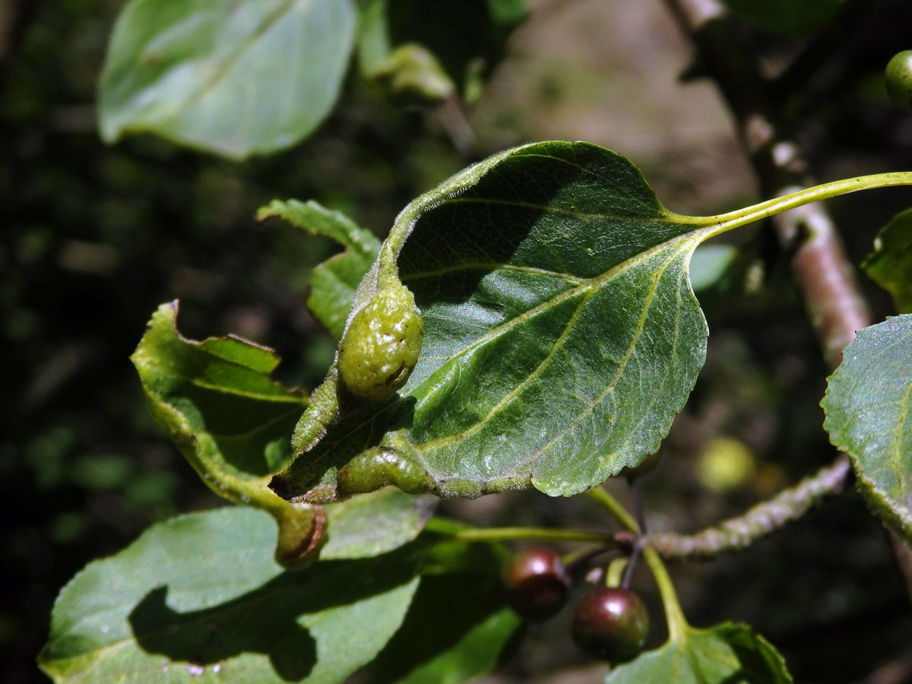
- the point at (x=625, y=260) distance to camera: 0.14 metres
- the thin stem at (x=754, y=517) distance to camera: 0.17 metres
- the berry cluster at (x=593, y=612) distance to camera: 0.16 metres
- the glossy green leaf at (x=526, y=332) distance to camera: 0.14 metres
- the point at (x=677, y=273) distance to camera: 0.14 metres
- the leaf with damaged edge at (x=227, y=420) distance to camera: 0.14 metres
